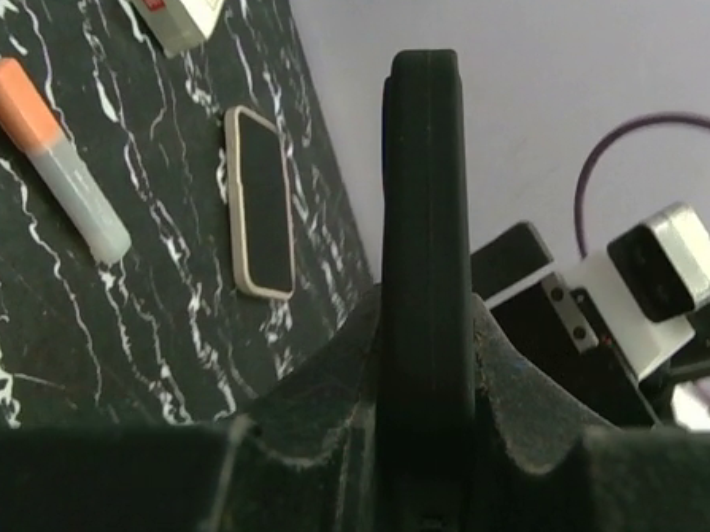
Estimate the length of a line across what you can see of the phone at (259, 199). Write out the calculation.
Actual size ≈ 15.4 cm
Edge pixels: (253, 112), (266, 297)
Apparent size = √((266 − 253)² + (297 − 112)²) = 185 px
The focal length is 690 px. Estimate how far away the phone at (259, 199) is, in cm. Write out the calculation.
Depth = focal length × actual size / apparent size = 690 × 15.4 / 185 = 57.4 cm
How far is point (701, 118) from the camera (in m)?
0.72
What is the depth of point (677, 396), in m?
0.43
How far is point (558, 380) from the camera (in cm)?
30.7
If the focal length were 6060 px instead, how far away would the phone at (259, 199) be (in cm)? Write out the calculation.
Depth = focal length × actual size / apparent size = 6060 × 15.4 / 185 = 504.5 cm
